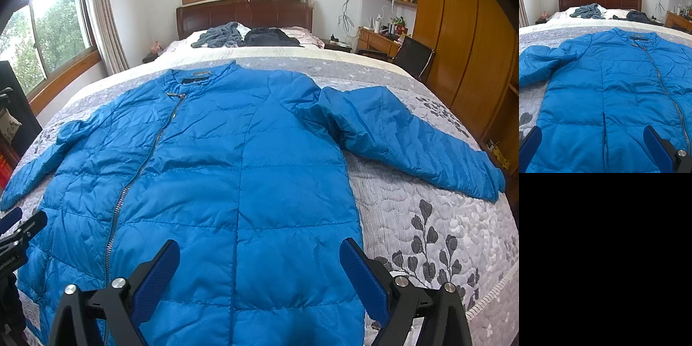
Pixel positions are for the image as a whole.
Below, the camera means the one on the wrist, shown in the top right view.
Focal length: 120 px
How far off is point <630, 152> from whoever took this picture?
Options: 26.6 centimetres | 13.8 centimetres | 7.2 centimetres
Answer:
13.8 centimetres
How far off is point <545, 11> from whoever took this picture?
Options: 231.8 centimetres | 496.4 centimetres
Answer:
231.8 centimetres
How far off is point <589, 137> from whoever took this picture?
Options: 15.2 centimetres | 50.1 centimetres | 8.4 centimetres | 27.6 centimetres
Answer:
15.2 centimetres
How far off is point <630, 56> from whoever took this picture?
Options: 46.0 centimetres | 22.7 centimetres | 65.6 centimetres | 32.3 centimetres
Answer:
32.3 centimetres
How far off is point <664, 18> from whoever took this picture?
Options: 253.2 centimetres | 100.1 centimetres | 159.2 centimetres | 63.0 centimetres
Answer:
253.2 centimetres
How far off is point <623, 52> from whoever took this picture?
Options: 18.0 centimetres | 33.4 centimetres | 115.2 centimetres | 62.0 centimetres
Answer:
33.4 centimetres
